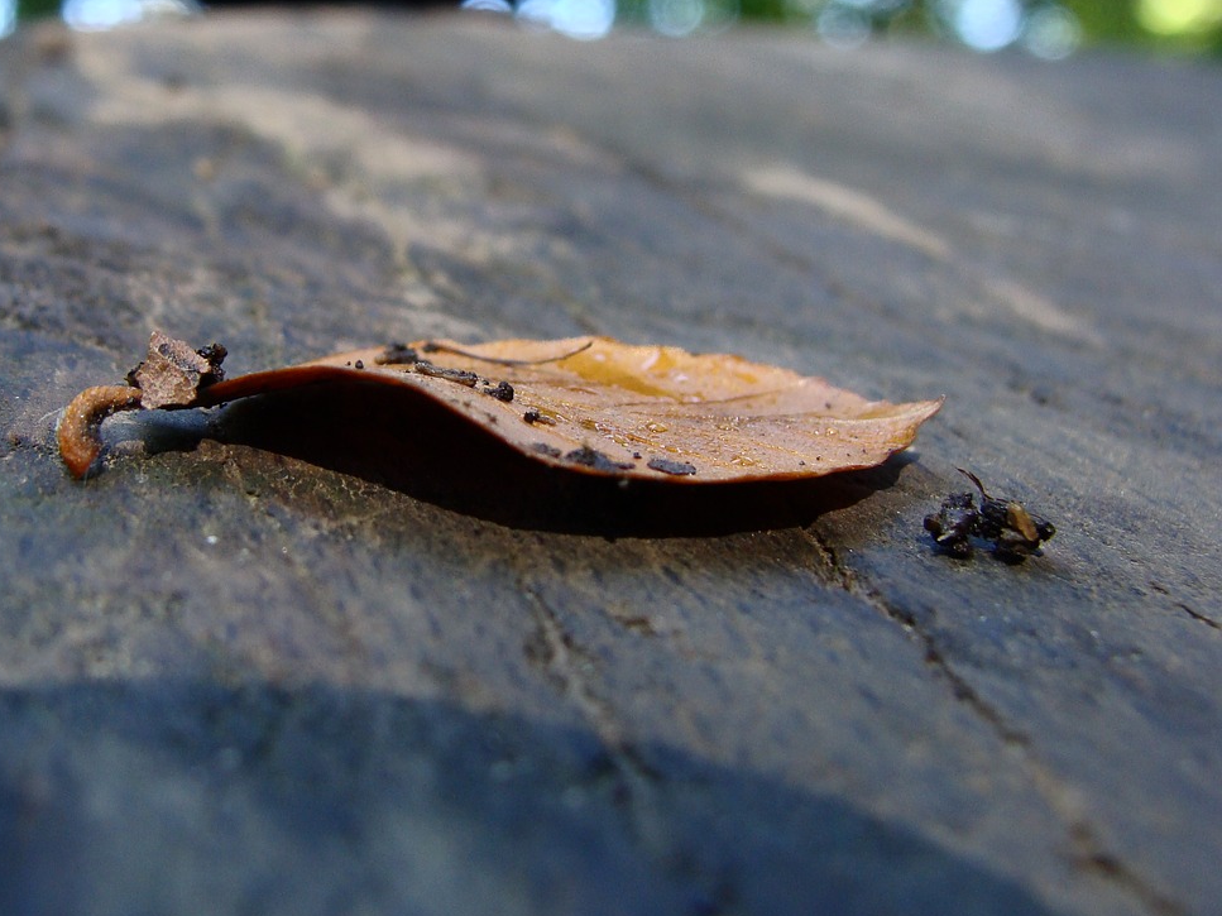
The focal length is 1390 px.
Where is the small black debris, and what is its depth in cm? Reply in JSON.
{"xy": [986, 526], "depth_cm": 9.8}
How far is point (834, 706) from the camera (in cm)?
8.2
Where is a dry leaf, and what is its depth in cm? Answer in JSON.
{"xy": [557, 403], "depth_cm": 10.2}
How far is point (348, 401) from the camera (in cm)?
10.3
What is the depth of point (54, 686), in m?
0.078
